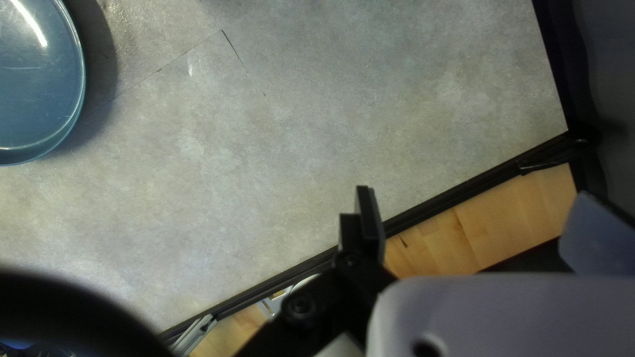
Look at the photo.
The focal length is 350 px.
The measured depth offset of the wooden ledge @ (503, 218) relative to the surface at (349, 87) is 7.9 cm.
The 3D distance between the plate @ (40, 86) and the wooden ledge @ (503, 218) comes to 59.0 cm.
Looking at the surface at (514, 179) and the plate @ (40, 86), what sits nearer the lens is the plate @ (40, 86).
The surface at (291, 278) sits 48.6 cm from the camera.
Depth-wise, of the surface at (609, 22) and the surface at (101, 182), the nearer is the surface at (609, 22).
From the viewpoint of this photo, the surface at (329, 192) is 44.9 cm away.
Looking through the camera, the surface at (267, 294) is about 49.2 cm away.
